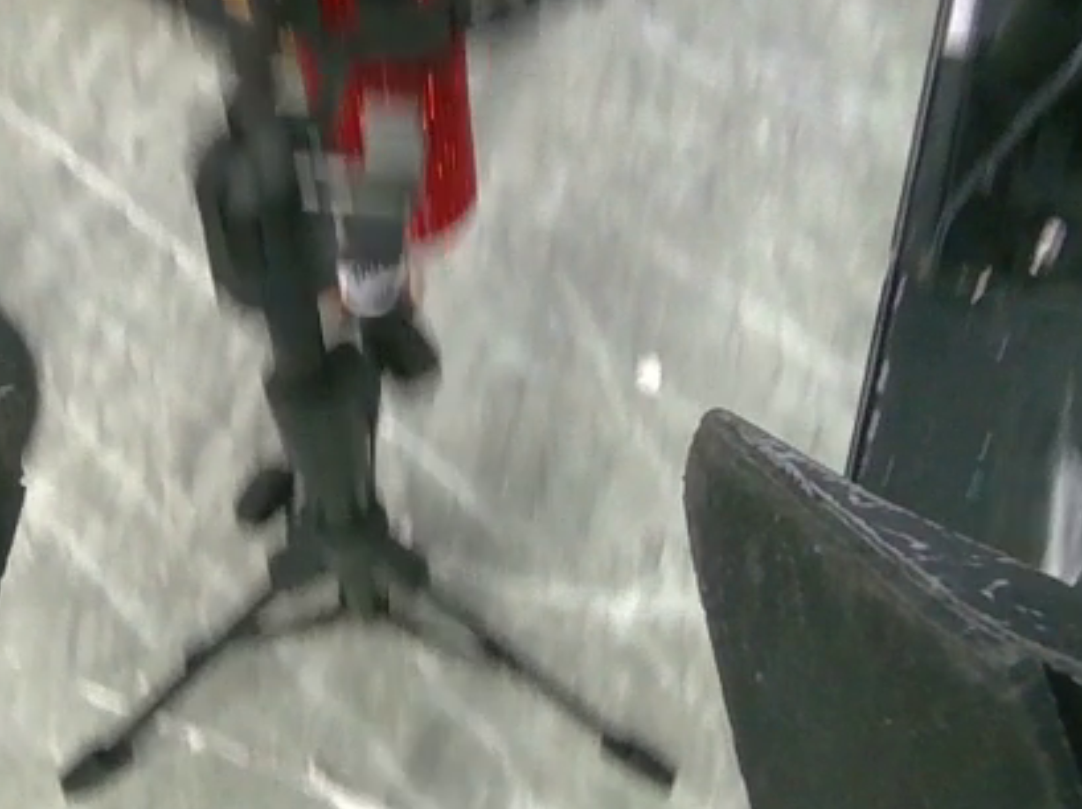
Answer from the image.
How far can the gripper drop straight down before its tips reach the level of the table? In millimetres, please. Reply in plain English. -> The tool tip's height over the table is 234 millimetres.
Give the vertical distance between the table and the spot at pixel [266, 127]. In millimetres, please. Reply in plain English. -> Measured up from the table, the spot at pixel [266, 127] is at 231 millimetres.
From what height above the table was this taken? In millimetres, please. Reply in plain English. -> The lens's height over the table is 369 millimetres.
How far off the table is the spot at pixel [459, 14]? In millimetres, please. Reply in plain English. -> Measured up from the table, the spot at pixel [459, 14] is at 213 millimetres.
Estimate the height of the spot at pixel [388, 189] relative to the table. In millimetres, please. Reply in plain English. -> Relative to the table, the height of the spot at pixel [388, 189] is 228 millimetres.
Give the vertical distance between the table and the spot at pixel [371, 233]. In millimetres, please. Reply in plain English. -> Measured up from the table, the spot at pixel [371, 233] is at 222 millimetres.
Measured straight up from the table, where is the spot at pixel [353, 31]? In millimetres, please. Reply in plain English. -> Relative to the table, the height of the spot at pixel [353, 31] is 214 millimetres.
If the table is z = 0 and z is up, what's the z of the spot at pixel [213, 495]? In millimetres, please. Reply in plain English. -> Measured up from the table, the spot at pixel [213, 495] is at 0 millimetres.
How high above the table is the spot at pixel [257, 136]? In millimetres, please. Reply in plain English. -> Measured up from the table, the spot at pixel [257, 136] is at 231 millimetres.
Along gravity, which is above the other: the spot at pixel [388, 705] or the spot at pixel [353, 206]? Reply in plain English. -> The one that's higher is the spot at pixel [353, 206].
